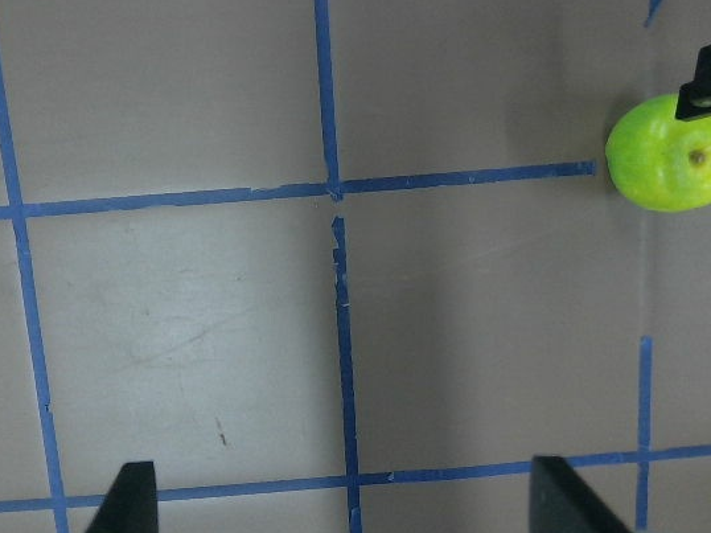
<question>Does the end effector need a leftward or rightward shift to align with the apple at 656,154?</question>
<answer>To reach the apple at 656,154, the hand has to go right.</answer>
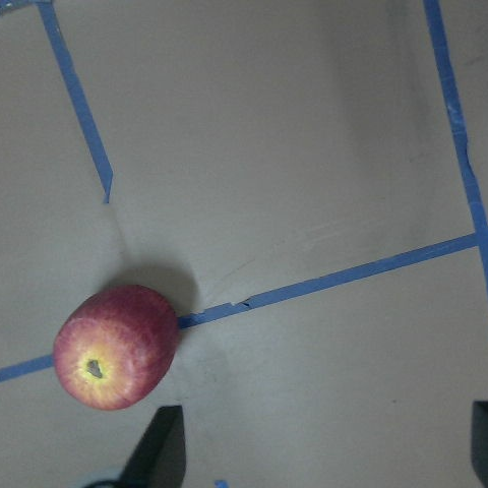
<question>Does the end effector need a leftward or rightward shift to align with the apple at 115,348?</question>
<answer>To reach the apple at 115,348, the hand has to go left.</answer>
